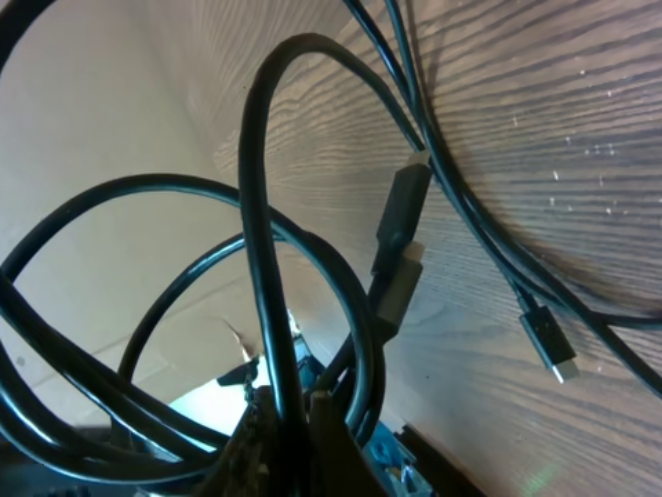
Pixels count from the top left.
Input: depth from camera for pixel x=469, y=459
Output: About 37.5 cm.
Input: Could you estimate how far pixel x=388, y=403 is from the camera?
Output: Close to 52.6 cm.
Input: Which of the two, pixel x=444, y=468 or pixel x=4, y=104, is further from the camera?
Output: Pixel x=4, y=104 lies farther out.
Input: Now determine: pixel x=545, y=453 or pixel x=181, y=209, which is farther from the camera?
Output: Pixel x=181, y=209 is farther.
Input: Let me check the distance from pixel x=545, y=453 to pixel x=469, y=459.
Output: Around 13.0 cm.
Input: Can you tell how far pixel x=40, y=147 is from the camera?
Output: 70.6 cm from the camera.
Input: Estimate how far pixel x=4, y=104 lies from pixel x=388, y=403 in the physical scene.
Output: Around 73.7 cm.
